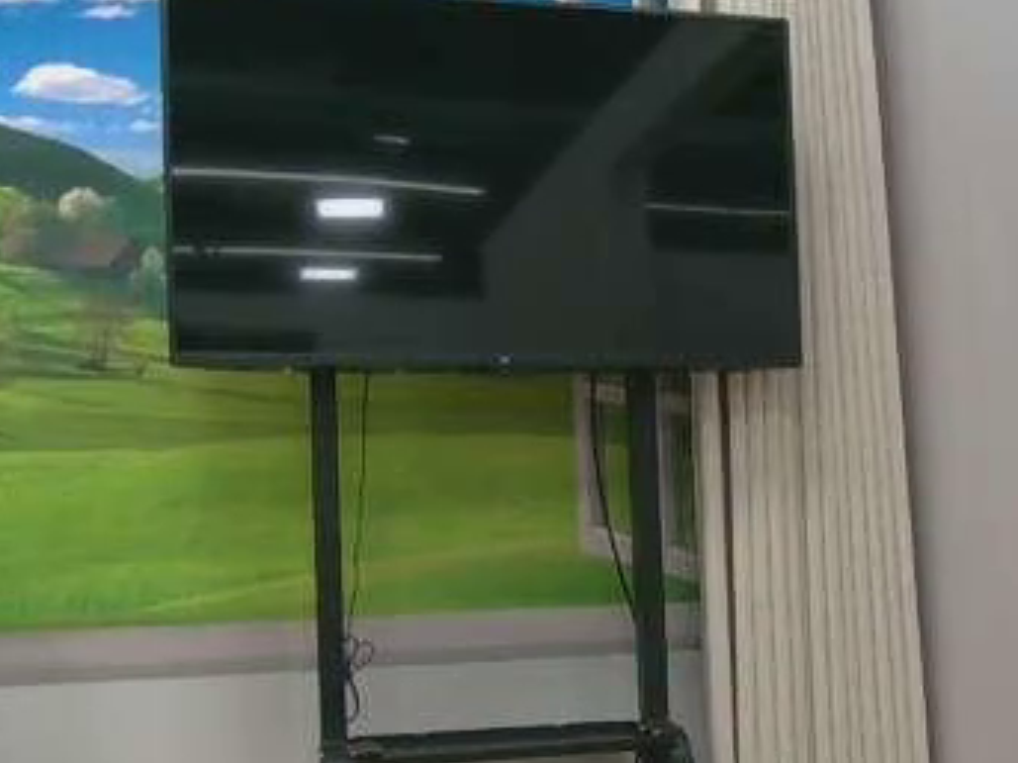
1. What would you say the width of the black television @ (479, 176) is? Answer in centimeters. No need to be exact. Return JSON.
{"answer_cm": 55}
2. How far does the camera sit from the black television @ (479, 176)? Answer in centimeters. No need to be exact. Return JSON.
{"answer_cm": 172}
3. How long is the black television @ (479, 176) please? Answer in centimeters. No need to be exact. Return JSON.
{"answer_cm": 95}
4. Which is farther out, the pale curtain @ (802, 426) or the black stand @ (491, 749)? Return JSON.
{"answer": "pale curtain"}
